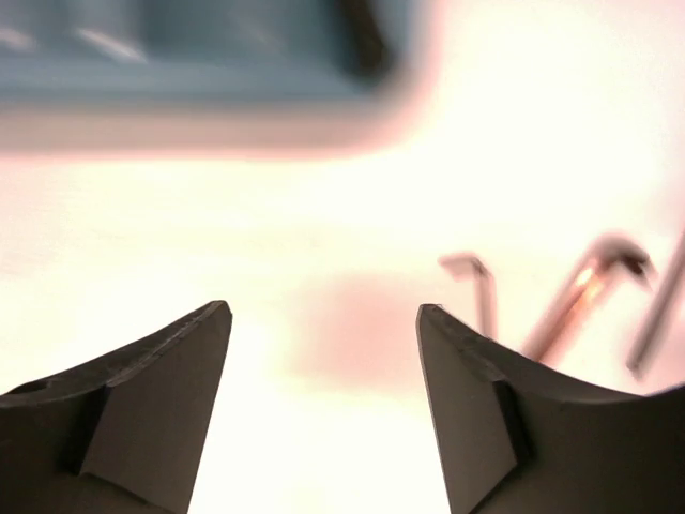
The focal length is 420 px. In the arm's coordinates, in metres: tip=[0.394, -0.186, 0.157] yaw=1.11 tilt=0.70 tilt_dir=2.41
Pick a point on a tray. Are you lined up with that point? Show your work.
Tray: at (198, 64)
Where the gripper would land, going straight down: (285, 247)
Offset right in the picture ≈ -0.049 m
Offset up in the picture ≈ 0.111 m
Picture right, in the arm's axes = (cos(yaw), sin(yaw)) = (cos(1.11), sin(1.11)) = (0.445, 0.896)
Picture up, in the arm's axes = (-sin(yaw), cos(yaw)) = (-0.896, 0.445)
Move = offset right × picture right + offset up × picture up = -0.049 × (0.445, 0.896) + 0.111 × (-0.896, 0.445) = (-0.121, 0.005) m
Target = tip + move = (0.394, -0.186) + (-0.121, 0.005) = (0.273, -0.181) m
Length of the move = √((-0.121)² + 0.005²) = 0.121 m
Lined up (within 0.02 m)? 0.121 ≥ 0.02, so no
